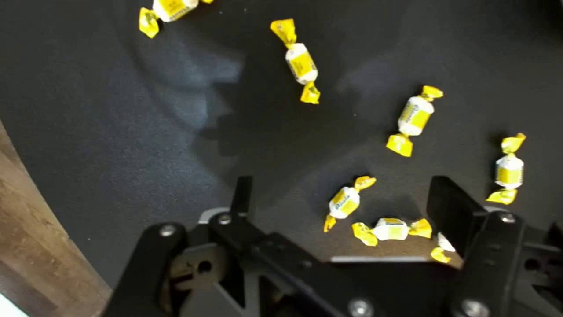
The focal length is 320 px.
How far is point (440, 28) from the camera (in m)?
0.223
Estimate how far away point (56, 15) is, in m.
0.205
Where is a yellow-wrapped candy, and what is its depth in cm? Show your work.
Location: (509, 177)
Edges: (501, 203), (518, 133)
Size in pixels = sqrt((518 - 501)**2 + (203 - 133)**2) = 72 px
Real size ~ 5.9 cm
Distance = focal length * real size / size in pixels = 320 * 5.9 / 72 = 26.2 cm
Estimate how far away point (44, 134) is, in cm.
23.0
